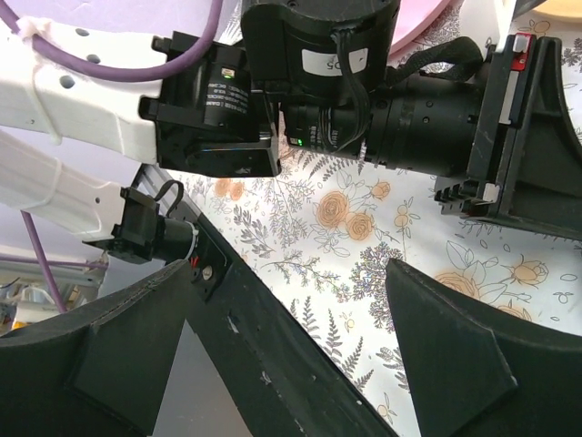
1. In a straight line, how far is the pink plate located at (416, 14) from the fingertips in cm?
31.9 cm.
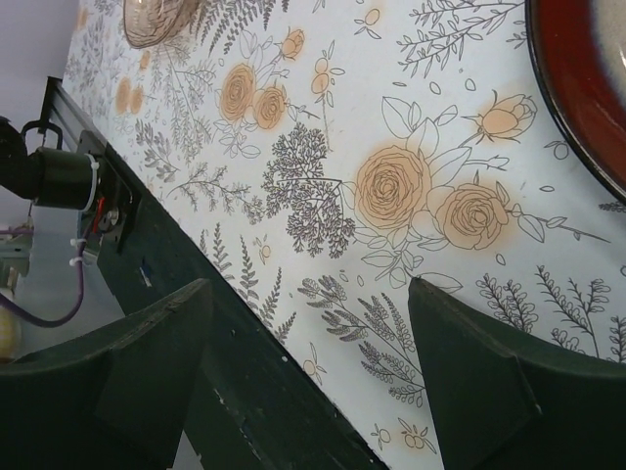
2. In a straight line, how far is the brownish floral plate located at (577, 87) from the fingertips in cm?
11.0 cm.
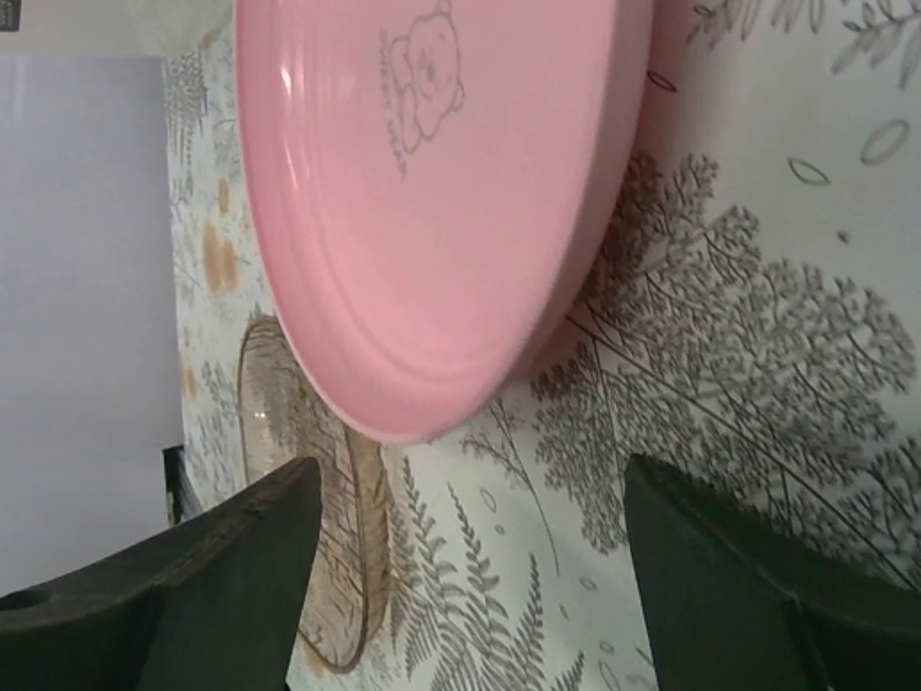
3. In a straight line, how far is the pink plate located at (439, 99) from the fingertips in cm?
10.7 cm.
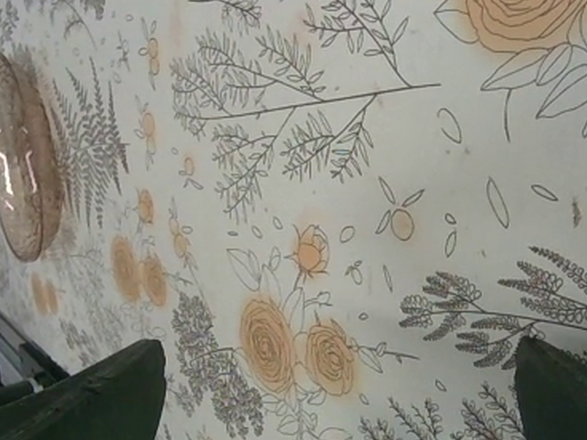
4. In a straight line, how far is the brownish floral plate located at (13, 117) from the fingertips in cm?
40.8 cm.
